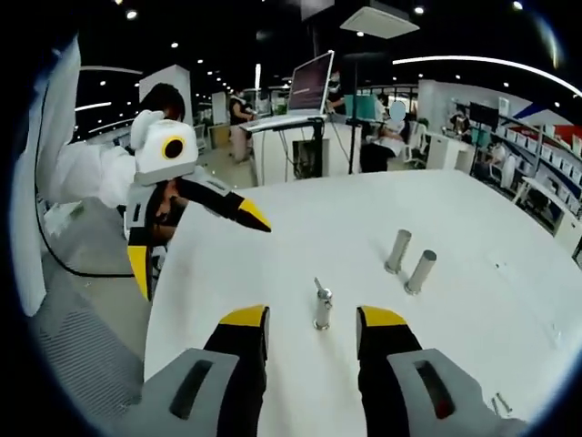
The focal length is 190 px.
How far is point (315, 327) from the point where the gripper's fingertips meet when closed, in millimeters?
87

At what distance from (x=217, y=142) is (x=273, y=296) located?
17.828 ft

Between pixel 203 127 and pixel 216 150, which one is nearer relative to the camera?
pixel 203 127

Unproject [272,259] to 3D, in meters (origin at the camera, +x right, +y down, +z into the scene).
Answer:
(-0.046, 0.056, 0.286)

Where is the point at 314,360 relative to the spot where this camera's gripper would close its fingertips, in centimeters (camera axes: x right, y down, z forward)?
(0.7, 7.7, 3.3)

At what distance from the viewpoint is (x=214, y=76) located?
385.9cm

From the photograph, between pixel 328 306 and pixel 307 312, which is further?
pixel 307 312

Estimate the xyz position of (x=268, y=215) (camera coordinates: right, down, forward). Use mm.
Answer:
(-71, -16, 396)

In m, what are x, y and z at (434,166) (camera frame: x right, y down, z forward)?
(2.249, -0.971, 2.646)

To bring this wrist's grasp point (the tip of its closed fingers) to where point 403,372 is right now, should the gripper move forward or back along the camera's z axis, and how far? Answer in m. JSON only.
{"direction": "back", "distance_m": 0.081}

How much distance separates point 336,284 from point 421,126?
3.65 m

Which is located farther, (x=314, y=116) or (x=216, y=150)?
(x=216, y=150)

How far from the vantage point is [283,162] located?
2.00 meters

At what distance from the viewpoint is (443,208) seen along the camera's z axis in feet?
1.33

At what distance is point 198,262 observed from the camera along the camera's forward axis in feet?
0.92

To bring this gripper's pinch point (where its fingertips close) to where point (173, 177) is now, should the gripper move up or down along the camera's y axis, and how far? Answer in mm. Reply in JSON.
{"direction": "up", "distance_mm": 115}

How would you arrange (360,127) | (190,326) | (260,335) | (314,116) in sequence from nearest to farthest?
(260,335) < (190,326) < (314,116) < (360,127)

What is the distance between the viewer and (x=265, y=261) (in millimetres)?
283

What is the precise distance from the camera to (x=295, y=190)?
49.3cm

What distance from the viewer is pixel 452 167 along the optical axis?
2517 millimetres

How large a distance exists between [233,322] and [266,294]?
153mm

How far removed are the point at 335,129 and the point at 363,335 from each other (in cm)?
216.4

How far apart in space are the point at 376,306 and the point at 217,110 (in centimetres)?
587.7

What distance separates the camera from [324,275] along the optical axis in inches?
10.17

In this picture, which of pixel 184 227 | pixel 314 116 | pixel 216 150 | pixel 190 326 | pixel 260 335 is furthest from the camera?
pixel 216 150

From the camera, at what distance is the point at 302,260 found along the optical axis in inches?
11.17

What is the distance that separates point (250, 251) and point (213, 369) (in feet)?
0.85
